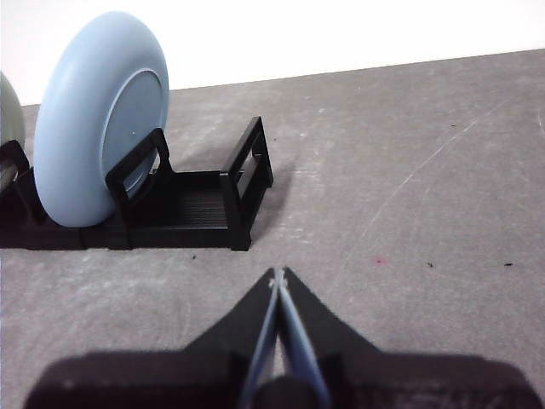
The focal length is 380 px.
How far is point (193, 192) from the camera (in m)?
0.43
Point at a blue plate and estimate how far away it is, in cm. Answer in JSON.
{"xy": [106, 93], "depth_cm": 29.1}
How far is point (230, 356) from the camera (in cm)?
5.8
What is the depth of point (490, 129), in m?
0.45
